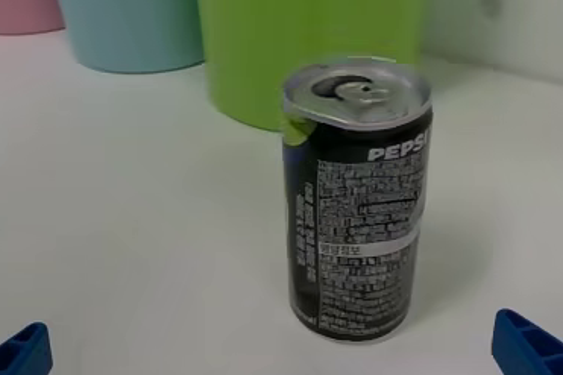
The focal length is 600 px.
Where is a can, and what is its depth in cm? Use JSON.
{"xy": [357, 152], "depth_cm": 19.2}
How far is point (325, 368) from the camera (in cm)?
23.3
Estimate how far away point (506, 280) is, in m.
0.269
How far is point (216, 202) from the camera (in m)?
0.328
